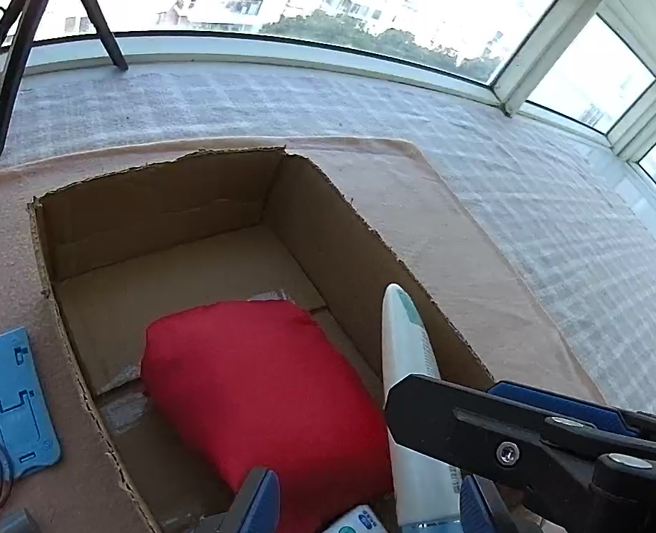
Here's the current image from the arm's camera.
Measured from the camera, is the spot at pixel (635, 420) farther than the spot at pixel (531, 304)? No
Measured from the camera, is the spot at pixel (628, 170) farther than the spot at pixel (482, 69)? Yes
Measured from the camera, is the spot at pixel (183, 420) farther than the spot at pixel (549, 67)? No
need distance the spot at pixel (482, 69) to the spot at pixel (628, 170)
Measure in millimeters. Tell me briefly. Somewhere around 782 mm.
How far does the camera sit from the spot at pixel (193, 138) in millimeters? Answer in a sentence. It's roughly 369 mm from the lens.
